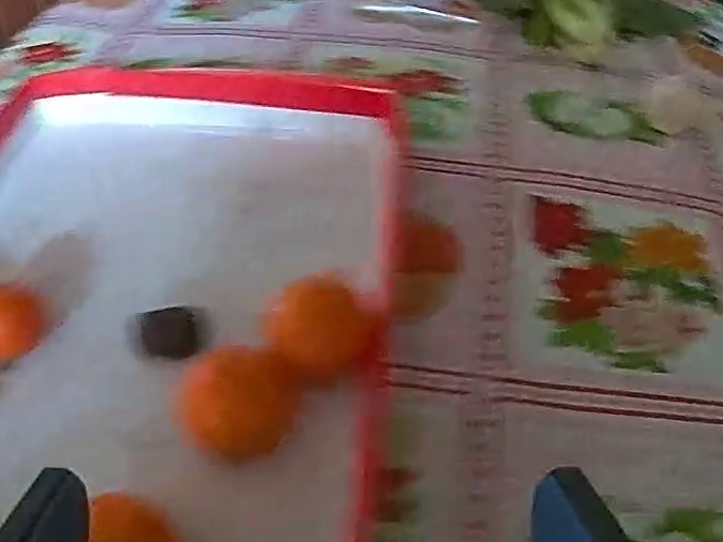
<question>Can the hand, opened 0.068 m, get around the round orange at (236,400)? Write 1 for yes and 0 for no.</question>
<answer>1</answer>
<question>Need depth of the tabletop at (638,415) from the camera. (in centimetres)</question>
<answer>Around 21.4 cm.</answer>
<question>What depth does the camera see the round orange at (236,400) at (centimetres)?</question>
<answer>19.2 cm, roughly.</answer>
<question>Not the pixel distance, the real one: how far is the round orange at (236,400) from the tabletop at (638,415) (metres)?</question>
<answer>0.143 m</answer>
